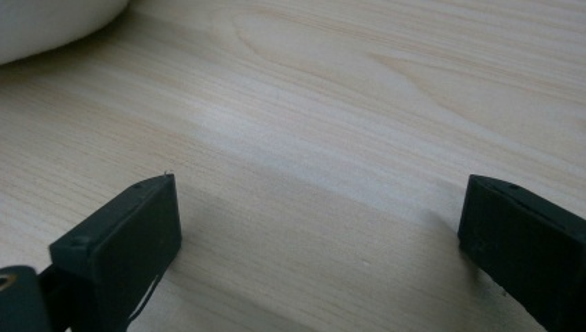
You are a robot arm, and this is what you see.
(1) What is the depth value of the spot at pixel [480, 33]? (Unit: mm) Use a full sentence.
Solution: Relative to the camera, the spot at pixel [480, 33] sits at a depth of 143 mm.
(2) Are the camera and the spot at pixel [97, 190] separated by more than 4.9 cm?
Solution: Yep.
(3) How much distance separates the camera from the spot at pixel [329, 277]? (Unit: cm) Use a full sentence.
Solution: The spot at pixel [329, 277] is at a depth of 9.2 cm.
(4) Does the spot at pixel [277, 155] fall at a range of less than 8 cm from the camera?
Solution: Nope.
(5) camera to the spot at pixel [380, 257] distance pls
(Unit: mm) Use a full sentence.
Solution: The estimated depth of the spot at pixel [380, 257] from the camera is 95 mm.
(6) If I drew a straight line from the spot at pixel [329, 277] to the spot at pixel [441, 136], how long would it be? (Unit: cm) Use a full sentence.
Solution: In the real scene, the spot at pixel [329, 277] and the spot at pixel [441, 136] are separated by 6.9 cm, point to point.
